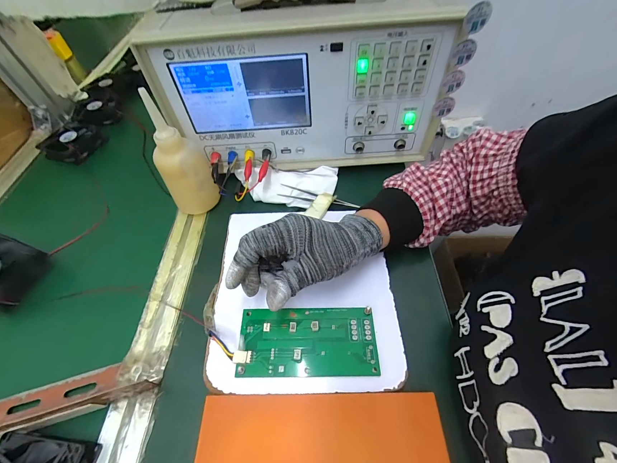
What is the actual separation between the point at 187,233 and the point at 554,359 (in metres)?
0.393

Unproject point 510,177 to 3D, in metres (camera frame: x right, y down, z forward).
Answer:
(0.202, -0.054, 0.284)

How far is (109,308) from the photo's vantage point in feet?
1.233

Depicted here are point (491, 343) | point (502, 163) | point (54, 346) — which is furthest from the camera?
point (54, 346)

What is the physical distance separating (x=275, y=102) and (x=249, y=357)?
29.7 centimetres

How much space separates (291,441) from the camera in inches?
9.20

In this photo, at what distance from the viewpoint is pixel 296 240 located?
0.846 feet

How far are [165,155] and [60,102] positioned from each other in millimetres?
433

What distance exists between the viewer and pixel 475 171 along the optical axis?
31.8cm

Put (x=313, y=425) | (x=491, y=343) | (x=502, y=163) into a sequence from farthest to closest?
1. (x=502, y=163)
2. (x=313, y=425)
3. (x=491, y=343)

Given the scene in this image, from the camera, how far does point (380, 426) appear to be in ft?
0.767

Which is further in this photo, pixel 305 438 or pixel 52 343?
pixel 52 343

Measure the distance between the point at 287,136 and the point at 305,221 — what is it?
0.600 ft

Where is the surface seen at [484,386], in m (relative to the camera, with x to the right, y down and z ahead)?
(0.131, 0.115, 0.210)

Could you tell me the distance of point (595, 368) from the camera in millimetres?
164

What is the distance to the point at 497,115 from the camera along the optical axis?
56.4 centimetres

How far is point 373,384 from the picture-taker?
0.258m

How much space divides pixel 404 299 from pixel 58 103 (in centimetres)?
73.6

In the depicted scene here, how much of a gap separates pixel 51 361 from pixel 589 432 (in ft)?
1.623

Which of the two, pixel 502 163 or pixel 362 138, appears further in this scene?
pixel 362 138

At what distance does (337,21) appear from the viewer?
280mm

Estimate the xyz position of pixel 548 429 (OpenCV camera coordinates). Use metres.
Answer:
(0.145, 0.120, 0.171)

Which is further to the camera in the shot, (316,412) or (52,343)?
(52,343)
